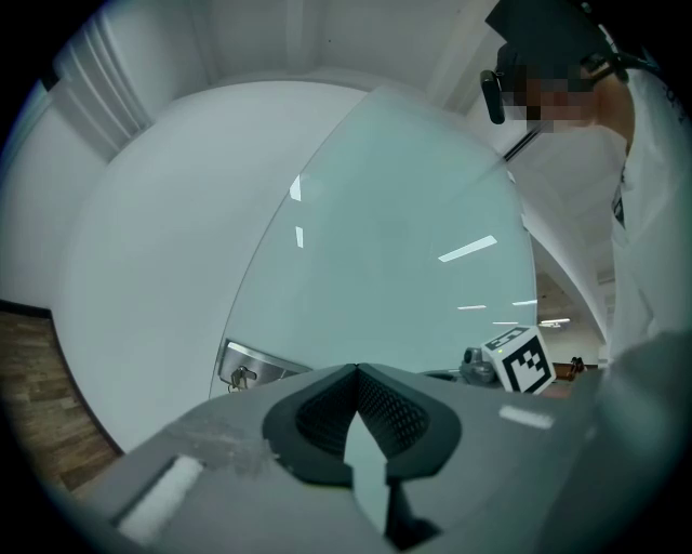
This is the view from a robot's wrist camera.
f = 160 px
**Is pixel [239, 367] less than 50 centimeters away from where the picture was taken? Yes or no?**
yes

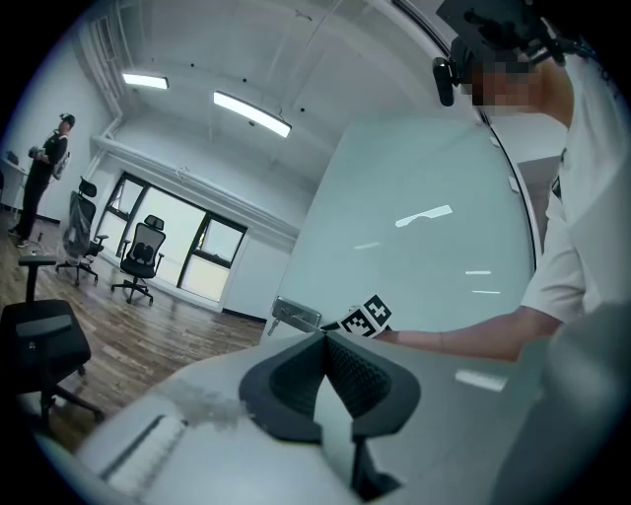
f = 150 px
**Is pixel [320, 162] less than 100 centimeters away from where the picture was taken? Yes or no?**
no

